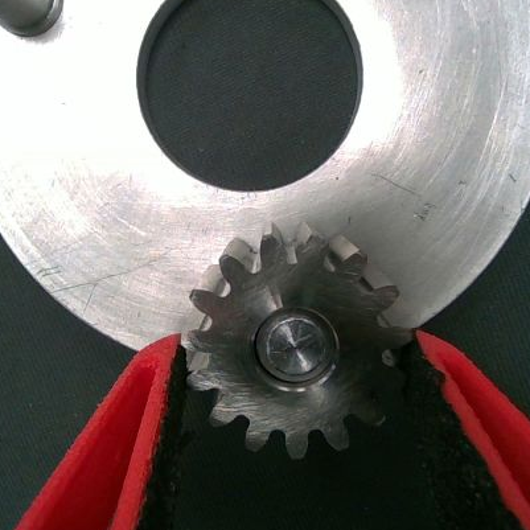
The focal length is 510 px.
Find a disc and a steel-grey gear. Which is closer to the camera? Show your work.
Disc: pixel (456, 156), depth ≈ 11.2 cm
Steel-grey gear: pixel (298, 348), depth ≈ 8.6 cm
Compare the depths: 8.6 < 11.2
Closer: steel-grey gear
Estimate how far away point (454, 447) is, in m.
0.073
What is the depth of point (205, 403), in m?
0.122
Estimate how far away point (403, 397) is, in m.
0.092
